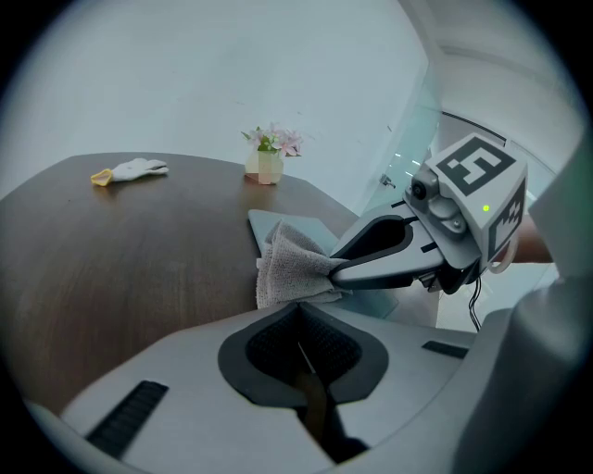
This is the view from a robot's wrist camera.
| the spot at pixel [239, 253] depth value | 0.160 m |
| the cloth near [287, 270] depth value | 0.113 m |
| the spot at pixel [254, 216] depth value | 0.216 m |
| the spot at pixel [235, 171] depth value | 0.447 m |
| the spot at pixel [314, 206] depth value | 0.421 m |
